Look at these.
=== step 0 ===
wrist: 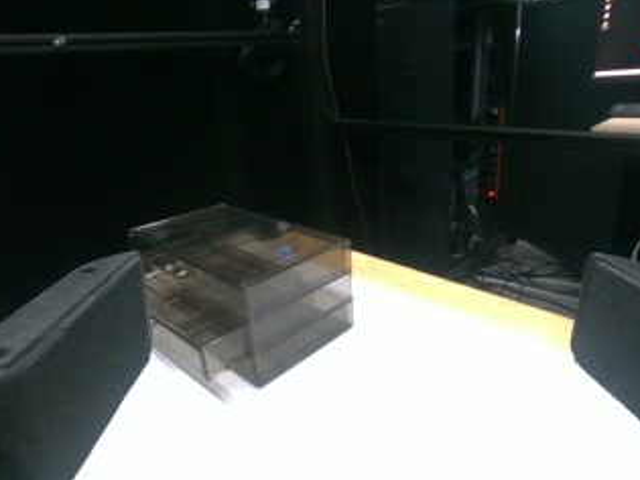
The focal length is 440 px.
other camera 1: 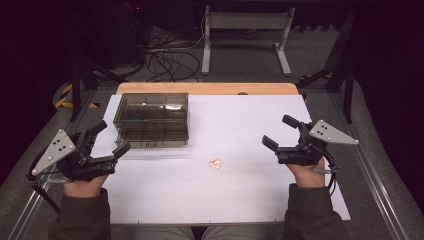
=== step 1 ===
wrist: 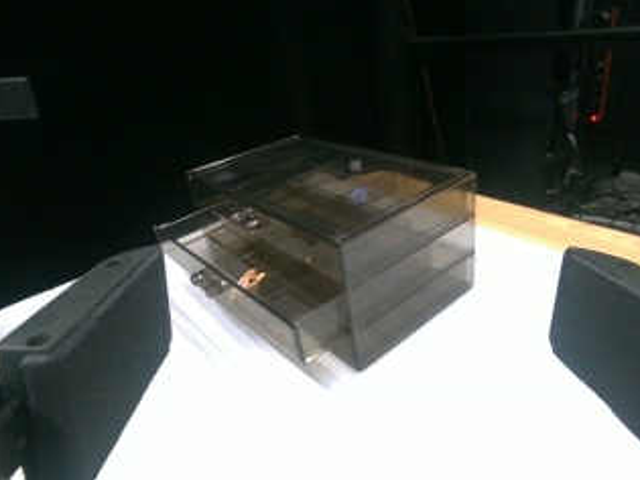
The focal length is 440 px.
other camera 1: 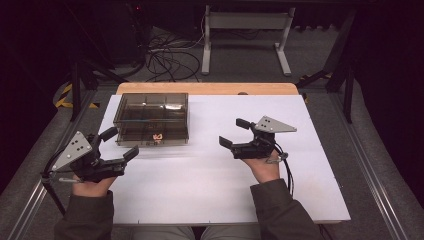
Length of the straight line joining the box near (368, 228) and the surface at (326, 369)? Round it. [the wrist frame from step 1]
4 in
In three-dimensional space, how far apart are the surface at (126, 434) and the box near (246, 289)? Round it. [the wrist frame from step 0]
6 in
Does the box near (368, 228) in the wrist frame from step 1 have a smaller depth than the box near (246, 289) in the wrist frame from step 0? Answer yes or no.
yes
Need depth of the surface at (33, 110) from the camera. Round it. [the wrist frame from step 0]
39 in
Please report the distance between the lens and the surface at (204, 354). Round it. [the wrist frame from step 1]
14 in
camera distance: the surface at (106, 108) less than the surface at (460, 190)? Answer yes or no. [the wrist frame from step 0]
yes
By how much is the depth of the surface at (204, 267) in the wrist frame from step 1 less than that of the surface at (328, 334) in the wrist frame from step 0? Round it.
4 in
